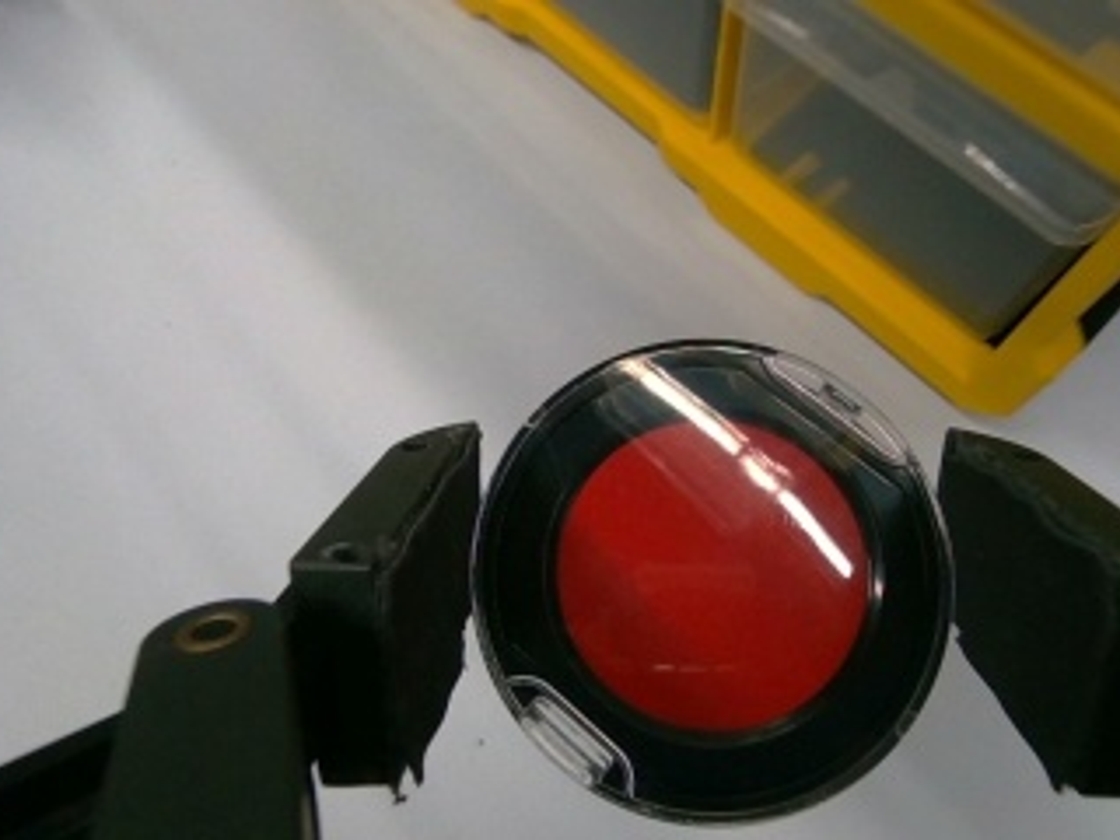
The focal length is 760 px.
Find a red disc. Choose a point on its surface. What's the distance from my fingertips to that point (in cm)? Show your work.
Where the fingertips would meet: pixel (691, 478), depth: about 11.2 cm
Red disc: pixel (712, 561), depth: about 8.0 cm
Forward = object depth - fingertip depth = 8.0 - 11.2 = -3.2 cm
Right of the fingertips: about 0.0 cm
Down from the fingertips: about 0.6 cm
Straight-line distance = sqrt(forward^2 + right^2 + down^2) = sqrt((-3.2)^2 + 0.0^2 + 0.6^2) = 3.3 cm
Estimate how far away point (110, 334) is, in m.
0.274
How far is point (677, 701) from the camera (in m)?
0.076
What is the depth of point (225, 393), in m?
0.264
